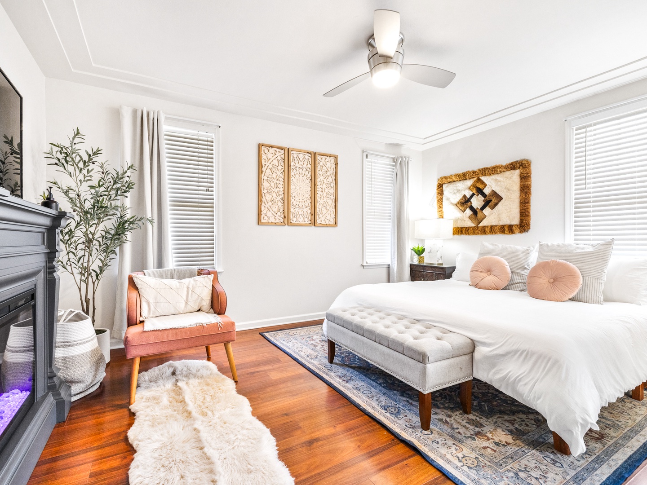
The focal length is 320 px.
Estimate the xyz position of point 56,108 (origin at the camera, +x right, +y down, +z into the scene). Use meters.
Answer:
(-2.56, -1.28, 3.02)

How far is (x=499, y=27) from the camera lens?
246 cm

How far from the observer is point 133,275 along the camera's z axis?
2.56 meters

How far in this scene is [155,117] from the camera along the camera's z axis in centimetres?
334

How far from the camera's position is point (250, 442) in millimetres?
1756

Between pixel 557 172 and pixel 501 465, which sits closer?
pixel 501 465

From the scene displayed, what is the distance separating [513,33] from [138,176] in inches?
141

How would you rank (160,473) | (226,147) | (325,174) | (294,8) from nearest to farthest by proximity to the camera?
(160,473), (294,8), (226,147), (325,174)

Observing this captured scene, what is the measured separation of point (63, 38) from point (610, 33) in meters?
4.18

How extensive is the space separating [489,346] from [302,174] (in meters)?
3.10

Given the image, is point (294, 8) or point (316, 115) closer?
point (294, 8)

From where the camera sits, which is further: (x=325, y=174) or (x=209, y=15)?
(x=325, y=174)

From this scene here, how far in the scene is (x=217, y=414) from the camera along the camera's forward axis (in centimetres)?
202

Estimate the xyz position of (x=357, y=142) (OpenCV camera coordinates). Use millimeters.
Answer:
(501, -1498, 4882)

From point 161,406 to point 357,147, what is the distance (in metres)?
4.05

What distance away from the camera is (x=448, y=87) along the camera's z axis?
3382 millimetres

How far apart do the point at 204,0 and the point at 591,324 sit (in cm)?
320

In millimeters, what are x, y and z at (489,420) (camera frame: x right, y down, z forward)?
(1031, 1104, 2053)

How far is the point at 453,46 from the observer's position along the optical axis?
8.76ft

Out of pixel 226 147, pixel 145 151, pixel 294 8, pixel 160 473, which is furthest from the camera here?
pixel 226 147

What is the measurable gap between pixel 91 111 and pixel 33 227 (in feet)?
7.00

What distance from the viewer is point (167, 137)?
139 inches

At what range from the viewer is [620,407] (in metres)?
2.24
